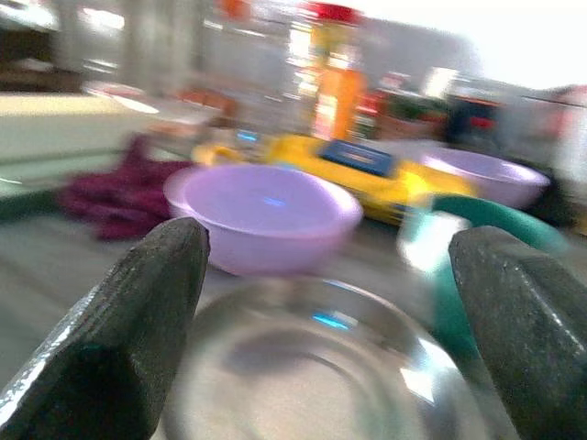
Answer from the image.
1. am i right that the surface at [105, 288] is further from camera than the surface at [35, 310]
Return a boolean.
False
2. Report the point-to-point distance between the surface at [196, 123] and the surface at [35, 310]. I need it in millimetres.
Around 416 mm.
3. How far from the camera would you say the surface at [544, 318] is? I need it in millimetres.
Around 62 mm.
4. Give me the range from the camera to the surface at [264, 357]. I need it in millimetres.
Looks like 216 mm.
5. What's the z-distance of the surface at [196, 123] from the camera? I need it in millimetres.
I'd say 593 mm.
